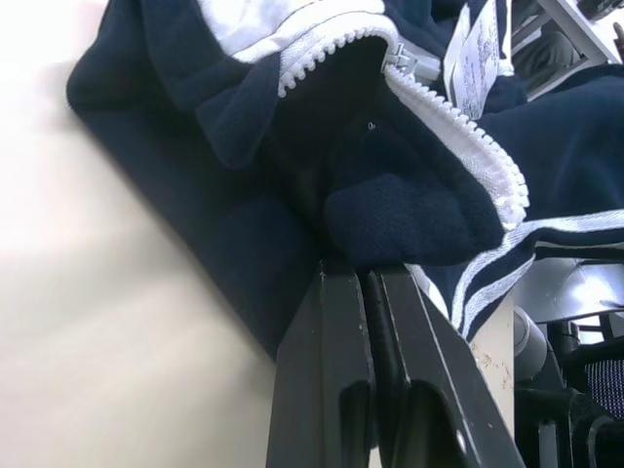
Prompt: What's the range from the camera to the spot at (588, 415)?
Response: 31.9 cm

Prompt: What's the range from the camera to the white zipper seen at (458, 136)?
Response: 9.2 cm

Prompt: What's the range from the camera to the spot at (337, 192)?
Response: 10.0 cm

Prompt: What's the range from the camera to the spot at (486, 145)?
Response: 8.9 cm

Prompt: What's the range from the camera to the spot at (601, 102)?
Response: 14.5 cm

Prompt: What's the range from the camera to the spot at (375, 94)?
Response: 10.4 cm

